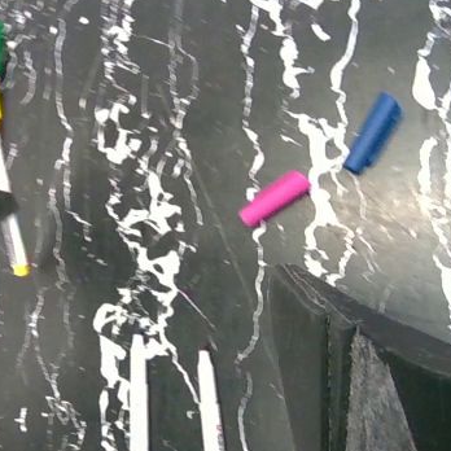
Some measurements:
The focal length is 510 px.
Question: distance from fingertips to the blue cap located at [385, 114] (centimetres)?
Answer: My estimate: 17.7 cm.

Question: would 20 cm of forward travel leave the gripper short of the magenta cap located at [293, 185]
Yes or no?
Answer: No.

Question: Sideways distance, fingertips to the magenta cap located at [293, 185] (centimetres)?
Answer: Approximately 8.2 cm to the right.

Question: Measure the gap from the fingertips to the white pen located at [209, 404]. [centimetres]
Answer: Estimated at 16.8 cm.

